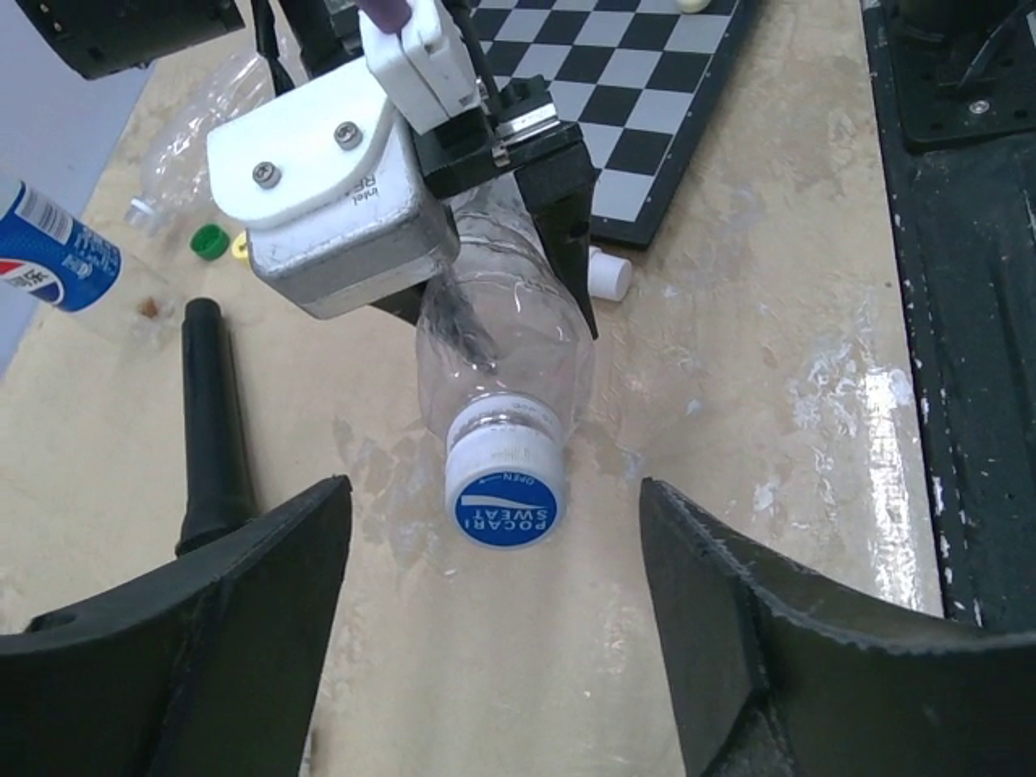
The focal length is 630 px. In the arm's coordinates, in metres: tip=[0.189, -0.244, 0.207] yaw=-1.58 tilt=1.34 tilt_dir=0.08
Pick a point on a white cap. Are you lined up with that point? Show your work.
White cap: pixel (505, 465)
Where the gripper would land, going straight down: (498, 501)
Error right in the picture ≈ 0.003 m
Error up in the picture ≈ 0.007 m
Picture right, in the arm's axes = (cos(yaw), sin(yaw)) = (cos(-1.58), sin(-1.58)) = (-0.009, -1.000)
Picture up, in the arm's axes = (-sin(yaw), cos(yaw)) = (1.000, -0.009)
Move = error right · picture right + error up · picture up = 0.003 · (-0.009, -1.000) + 0.007 · (1.000, -0.009) = (0.007, -0.003) m
Target = tip + move = (0.189, -0.244) + (0.007, -0.003) = (0.196, -0.247) m
Length of the move = √(0.007² + (-0.003)²) = 0.008 m
Lined up (within 0.02 m)? 0.008 < 0.02, so yes
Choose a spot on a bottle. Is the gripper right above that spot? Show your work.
Bottle: pixel (505, 343)
Where the gripper would land, going straight down: (498, 501)
Error right in the picture ≈ -0.001 m
Error up in the picture ≈ 0.048 m
Picture right, in the arm's axes = (cos(yaw), sin(yaw)) = (cos(-1.58), sin(-1.58)) = (-0.009, -1.000)
Picture up, in the arm's axes = (-sin(yaw), cos(yaw)) = (1.000, -0.009)
Move = error right · picture right + error up · picture up = -0.001 · (-0.009, -1.000) + 0.048 · (1.000, -0.009) = (0.048, 0.001) m
Target = tip + move = (0.189, -0.244) + (0.048, 0.001) = (0.237, -0.243) m
Length of the move = √(0.048² + 0.001²) = 0.048 m
Lined up (within 0.02 m)? 0.048 ≥ 0.02, so no
